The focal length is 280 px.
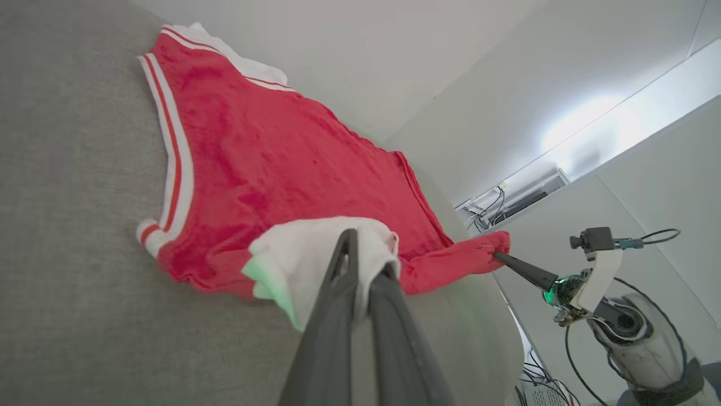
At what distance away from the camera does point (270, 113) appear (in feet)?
0.97

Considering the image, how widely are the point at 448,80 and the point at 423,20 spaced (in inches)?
8.04

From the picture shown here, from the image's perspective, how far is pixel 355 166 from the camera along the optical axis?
0.37 metres

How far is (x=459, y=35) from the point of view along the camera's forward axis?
2.025 ft

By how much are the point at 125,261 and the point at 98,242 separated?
0.60 inches

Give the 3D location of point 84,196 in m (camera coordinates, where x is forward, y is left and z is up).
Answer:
(0.136, 0.143, 0.009)

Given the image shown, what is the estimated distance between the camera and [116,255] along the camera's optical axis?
0.442 feet

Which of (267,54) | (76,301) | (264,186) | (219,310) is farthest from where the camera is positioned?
(267,54)

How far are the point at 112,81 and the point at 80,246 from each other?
12.6 centimetres

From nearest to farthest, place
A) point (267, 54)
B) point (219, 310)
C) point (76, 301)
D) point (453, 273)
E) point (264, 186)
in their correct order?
1. point (76, 301)
2. point (219, 310)
3. point (264, 186)
4. point (453, 273)
5. point (267, 54)

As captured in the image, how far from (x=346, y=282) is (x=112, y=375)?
0.12 metres

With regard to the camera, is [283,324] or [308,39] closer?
[283,324]

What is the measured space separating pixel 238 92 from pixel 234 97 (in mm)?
18

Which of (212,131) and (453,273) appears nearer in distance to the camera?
(212,131)

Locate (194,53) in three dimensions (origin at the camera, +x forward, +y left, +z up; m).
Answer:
(0.255, 0.158, 0.152)

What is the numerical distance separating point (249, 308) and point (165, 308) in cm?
4.6

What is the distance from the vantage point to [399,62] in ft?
2.07

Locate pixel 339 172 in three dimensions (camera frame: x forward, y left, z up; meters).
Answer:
(0.330, 0.026, 0.049)

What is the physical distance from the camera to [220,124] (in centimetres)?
22.4

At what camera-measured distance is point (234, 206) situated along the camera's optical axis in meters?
0.19

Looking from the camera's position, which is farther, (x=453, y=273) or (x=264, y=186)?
(x=453, y=273)

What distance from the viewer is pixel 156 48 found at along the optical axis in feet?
0.74

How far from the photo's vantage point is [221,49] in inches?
11.85
